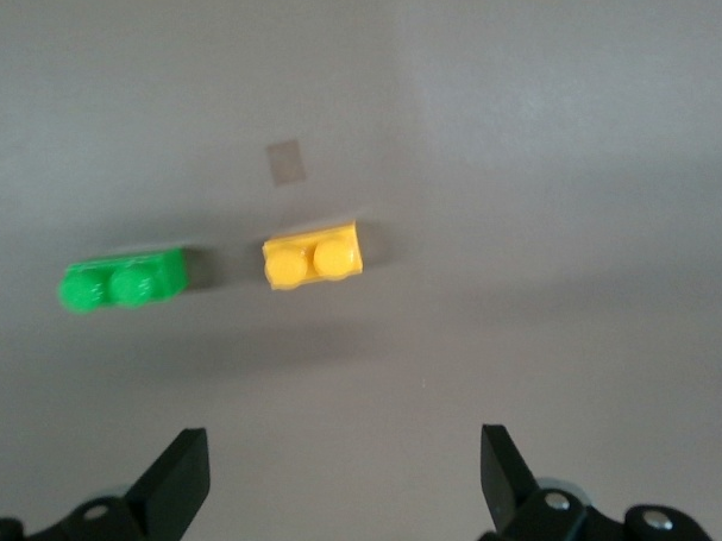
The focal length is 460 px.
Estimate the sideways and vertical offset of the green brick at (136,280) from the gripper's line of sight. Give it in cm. 14.5 cm left / 3.8 cm up.
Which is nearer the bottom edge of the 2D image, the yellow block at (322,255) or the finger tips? The finger tips.
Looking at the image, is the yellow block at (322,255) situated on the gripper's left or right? Left.
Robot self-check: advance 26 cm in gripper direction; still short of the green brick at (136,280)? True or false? False.
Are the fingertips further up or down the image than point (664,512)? Up.
